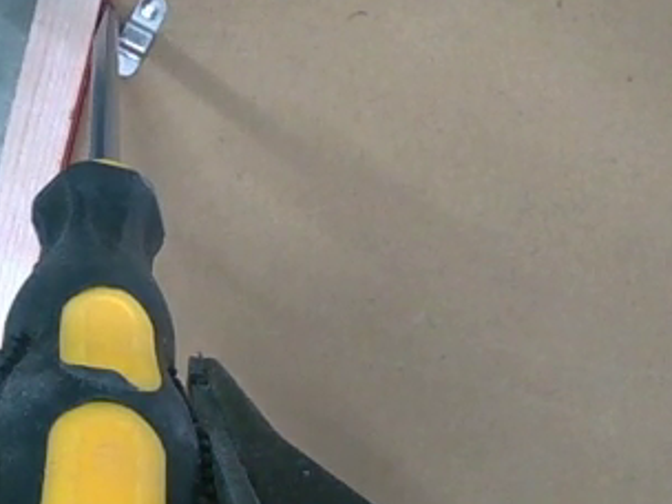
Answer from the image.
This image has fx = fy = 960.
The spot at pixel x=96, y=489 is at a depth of 0.087 metres.
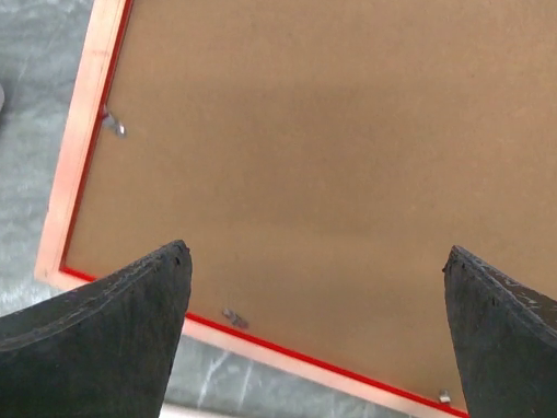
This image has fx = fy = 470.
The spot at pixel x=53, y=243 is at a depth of 0.324 metres.
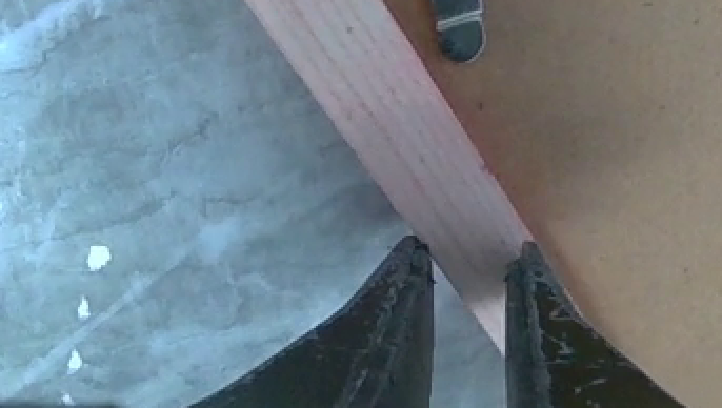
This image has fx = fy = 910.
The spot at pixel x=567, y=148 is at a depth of 0.154 metres.
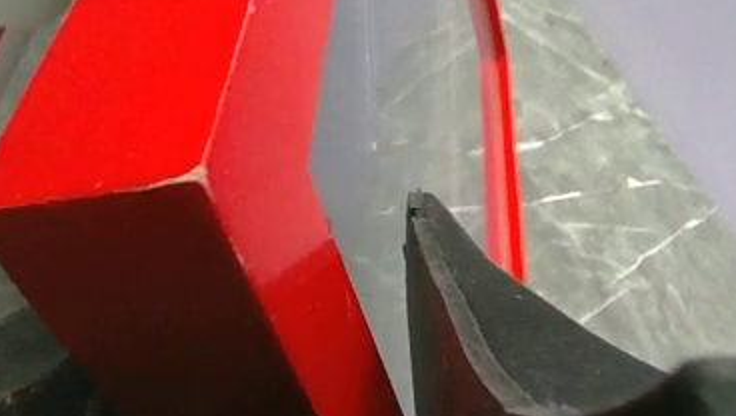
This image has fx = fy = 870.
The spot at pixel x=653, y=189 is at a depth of 0.635 metres.
